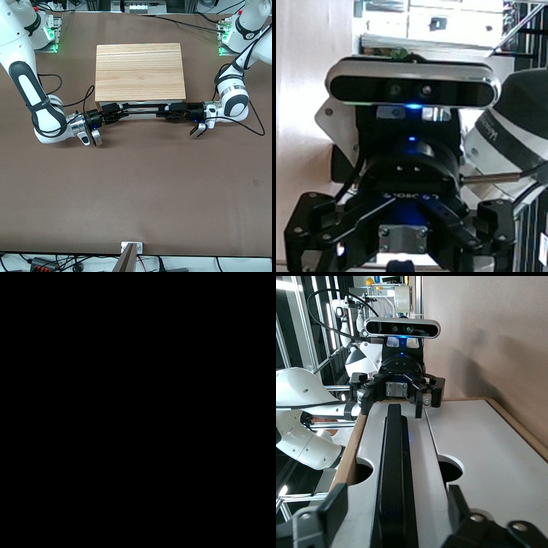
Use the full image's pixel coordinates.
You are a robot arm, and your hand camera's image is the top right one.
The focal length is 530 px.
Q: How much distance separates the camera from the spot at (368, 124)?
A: About 34 centimeters.
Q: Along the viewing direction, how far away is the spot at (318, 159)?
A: About 103 centimeters.
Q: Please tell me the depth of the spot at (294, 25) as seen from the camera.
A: About 74 centimeters.
